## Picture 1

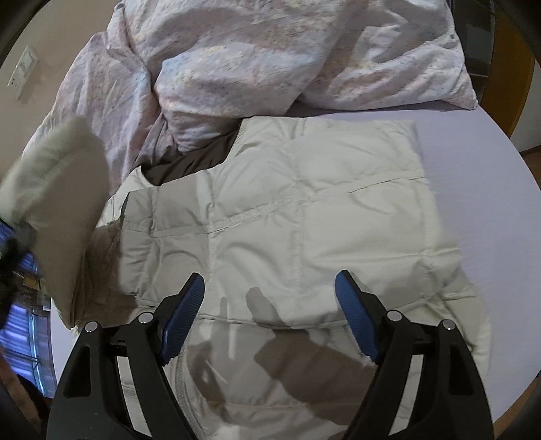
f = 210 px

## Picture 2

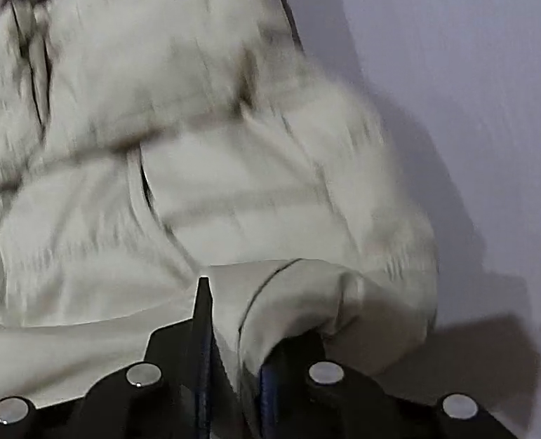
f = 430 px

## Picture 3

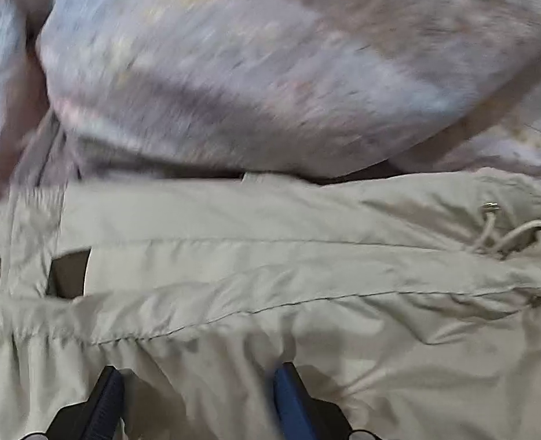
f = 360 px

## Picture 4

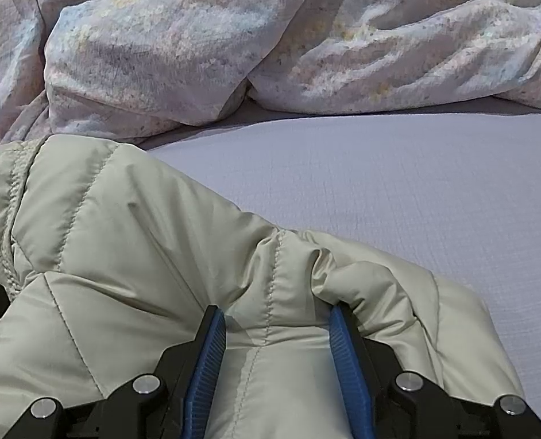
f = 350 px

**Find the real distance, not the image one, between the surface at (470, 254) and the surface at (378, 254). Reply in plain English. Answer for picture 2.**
roughly 0.066 m

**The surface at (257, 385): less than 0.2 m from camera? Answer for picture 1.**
yes

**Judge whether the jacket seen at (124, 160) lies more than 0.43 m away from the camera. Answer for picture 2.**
no

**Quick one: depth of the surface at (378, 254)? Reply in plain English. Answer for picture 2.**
Depth: 0.147 m.

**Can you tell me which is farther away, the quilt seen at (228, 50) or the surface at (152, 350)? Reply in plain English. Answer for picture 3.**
The quilt seen at (228, 50) is further away.

